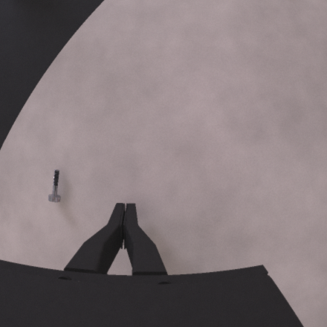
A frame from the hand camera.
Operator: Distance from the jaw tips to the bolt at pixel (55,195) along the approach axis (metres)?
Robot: The remaining forward travel before the fingers are even with the bolt at pixel (55,195) is 0.018 m.
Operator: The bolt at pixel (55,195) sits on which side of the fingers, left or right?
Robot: The bolt at pixel (55,195) lies to the gripper's left.
